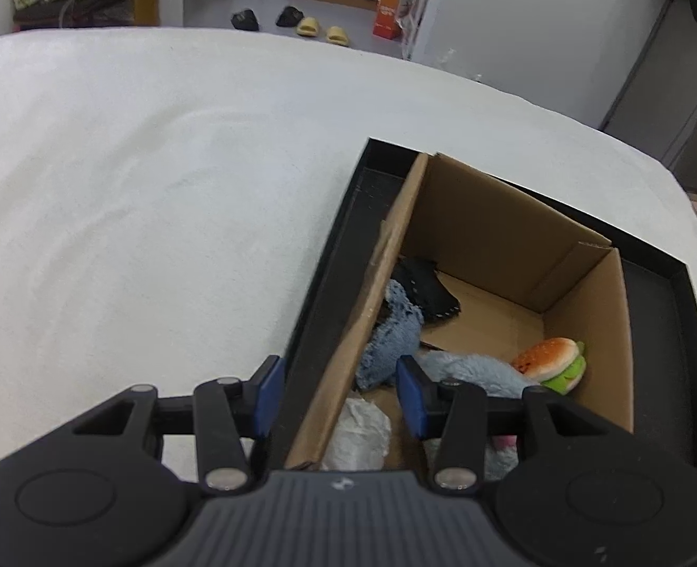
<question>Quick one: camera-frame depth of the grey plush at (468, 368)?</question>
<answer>7.2 inches</answer>
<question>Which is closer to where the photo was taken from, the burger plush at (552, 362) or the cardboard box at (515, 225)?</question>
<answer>The burger plush</answer>
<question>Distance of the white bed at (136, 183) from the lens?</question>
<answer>12.5 inches</answer>
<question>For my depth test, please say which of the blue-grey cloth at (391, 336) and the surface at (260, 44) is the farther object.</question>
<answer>The surface at (260, 44)</answer>
